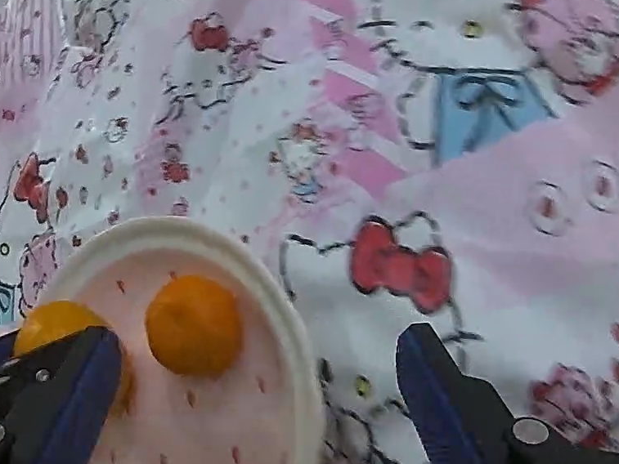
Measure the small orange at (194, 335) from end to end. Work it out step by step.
Real size: about 4.5 cm
Endpoints: (194, 274), (194, 377)
Apparent size = 377 - 274 = 103 px
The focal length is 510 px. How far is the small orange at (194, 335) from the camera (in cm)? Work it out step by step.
Distance = focal length * real size / apparent size = 510 * 4.5 / 103 = 22.3 cm
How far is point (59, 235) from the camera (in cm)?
30.3
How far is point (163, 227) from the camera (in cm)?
24.5
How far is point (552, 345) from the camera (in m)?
0.140
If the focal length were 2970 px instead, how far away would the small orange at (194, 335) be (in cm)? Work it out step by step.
Distance = focal length * real size / apparent size = 2970 * 4.5 / 103 = 129.8 cm
